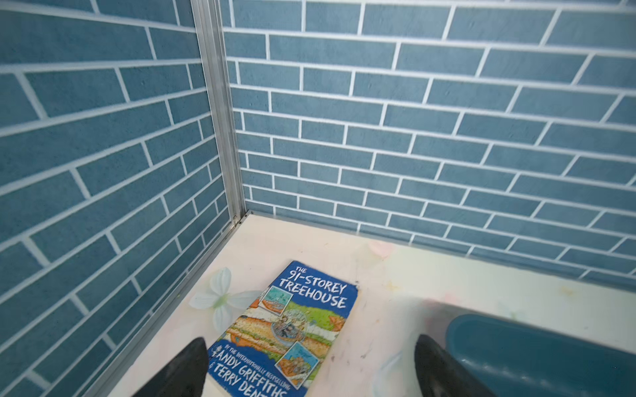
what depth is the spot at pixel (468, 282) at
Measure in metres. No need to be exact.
0.41 m

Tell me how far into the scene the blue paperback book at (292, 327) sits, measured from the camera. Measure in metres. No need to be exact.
0.30 m

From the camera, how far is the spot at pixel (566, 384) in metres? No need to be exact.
0.28 m

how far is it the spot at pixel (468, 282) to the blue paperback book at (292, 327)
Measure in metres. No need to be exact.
0.33 m

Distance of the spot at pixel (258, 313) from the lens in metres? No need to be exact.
0.32 m

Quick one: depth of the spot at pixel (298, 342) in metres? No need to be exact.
0.28 m

